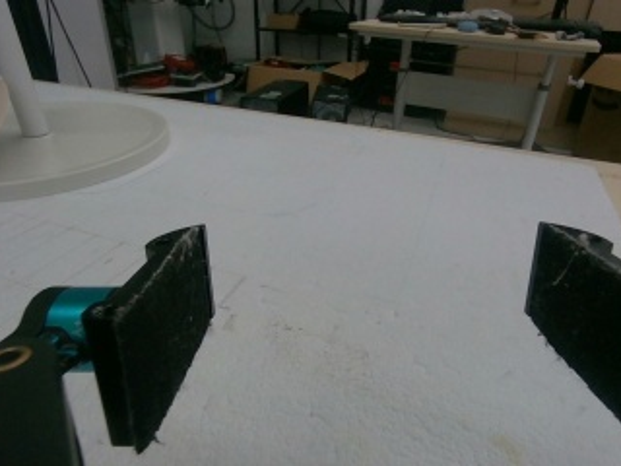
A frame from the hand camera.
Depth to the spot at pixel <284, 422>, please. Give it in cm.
14.4
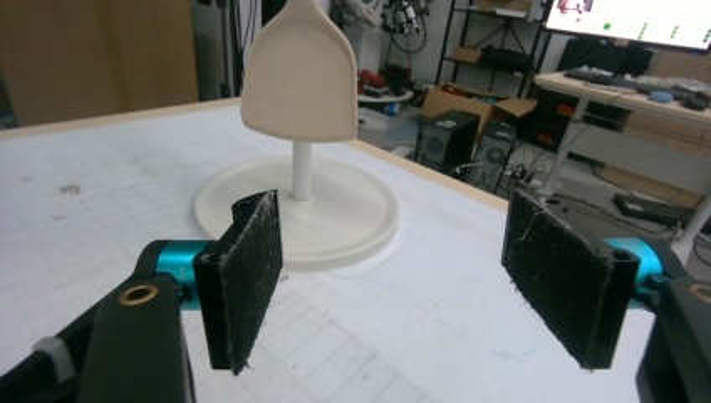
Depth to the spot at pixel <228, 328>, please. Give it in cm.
6.9
